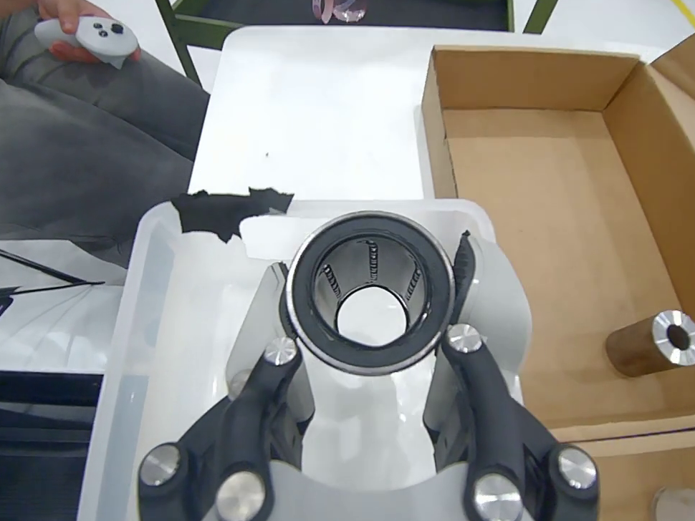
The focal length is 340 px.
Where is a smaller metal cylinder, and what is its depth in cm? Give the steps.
Position in the image: (662, 341)
Endpoints: (649, 317), (660, 371)
Span in the image = √((660 - 649)² + (371 - 317)²) = 55 px
Physical span ≈ 3.8 cm
Distance from the camera = focal length × physical span / span in the image = 340 × 3.8 / 55 = 23.5 cm
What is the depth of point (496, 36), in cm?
42.0
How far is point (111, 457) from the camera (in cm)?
14.6
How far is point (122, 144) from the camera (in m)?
0.409
